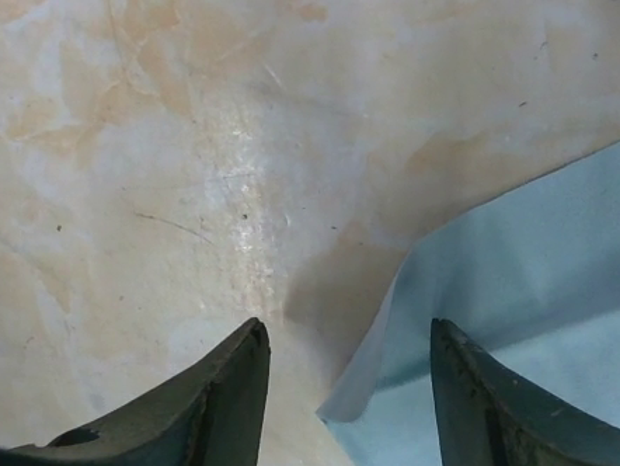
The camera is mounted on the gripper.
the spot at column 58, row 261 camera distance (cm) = 17.9
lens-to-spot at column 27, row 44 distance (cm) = 16.4
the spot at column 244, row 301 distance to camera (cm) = 16.3
